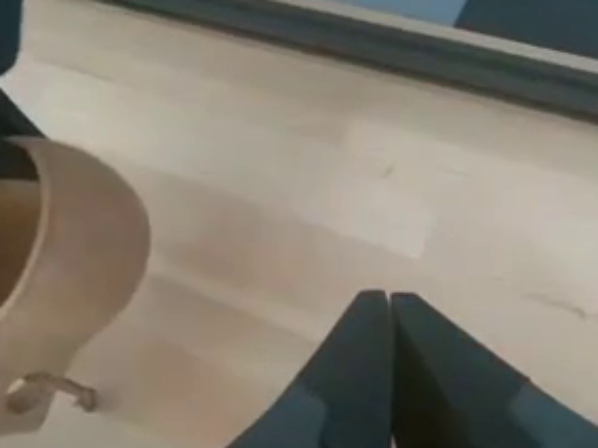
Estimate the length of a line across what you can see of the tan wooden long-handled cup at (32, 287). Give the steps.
Actual size ≈ 13.4 cm
Endpoints: (2, 434), (63, 145)
Apparent size = sqrt((63 - 2)^2 + (434 - 145)^2) = 295 px
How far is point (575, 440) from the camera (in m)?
0.062
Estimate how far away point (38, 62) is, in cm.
47.6
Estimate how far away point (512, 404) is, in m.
0.068
